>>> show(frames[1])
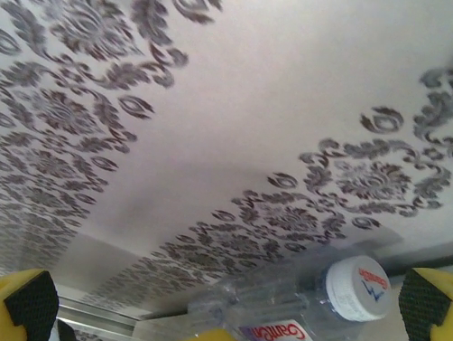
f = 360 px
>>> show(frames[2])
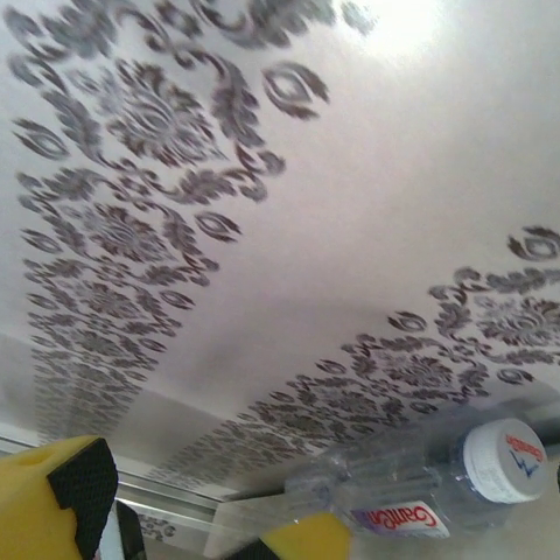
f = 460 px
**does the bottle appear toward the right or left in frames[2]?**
Right

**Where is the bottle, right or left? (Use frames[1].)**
Right

